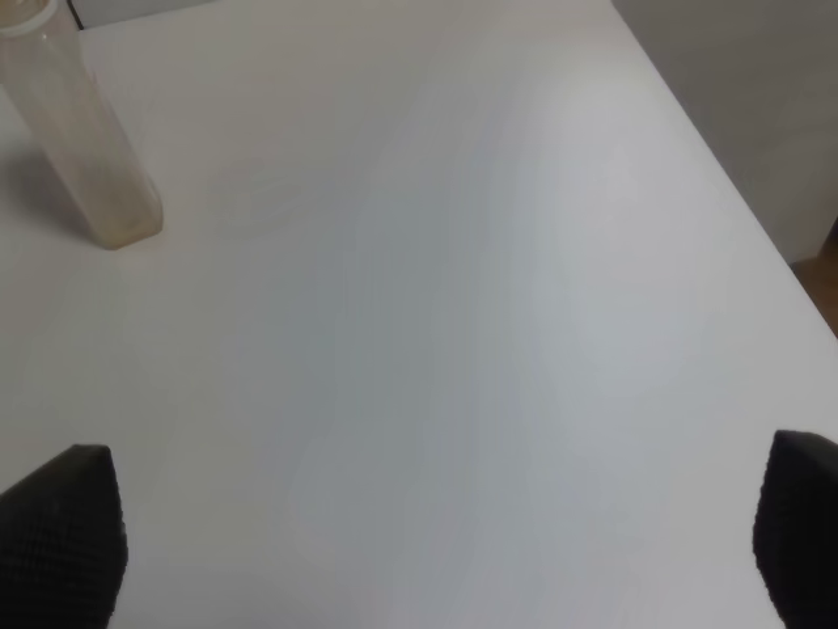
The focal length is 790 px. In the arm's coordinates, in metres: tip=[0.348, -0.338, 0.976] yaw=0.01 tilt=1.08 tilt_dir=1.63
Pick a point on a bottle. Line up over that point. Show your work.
Bottle: pixel (81, 144)
Spot straight below the gripper: below the picture
Gap right in the picture ~ -0.200 m
Gap up in the picture ~ 0.297 m
Picture right, in the arm's axes = (cos(yaw), sin(yaw)) = (cos(0.01), sin(0.01)) = (1.000, 0.010)
Picture up, in the arm's axes = (-sin(yaw), cos(yaw)) = (-0.010, 1.000)
Move = gap right * picture right + gap up * picture up = -0.200 * (1.000, 0.010) + 0.297 * (-0.010, 1.000) = (-0.203, 0.295) m
New position = tip + move = (0.348, -0.338) + (-0.203, 0.295) = (0.145, -0.043) m
Distance to move = sqrt((-0.203)**2 + 0.295**2) = 0.358 m
Lined up to begin with (within 0.02 m)? 0.358 >= 0.02, so no
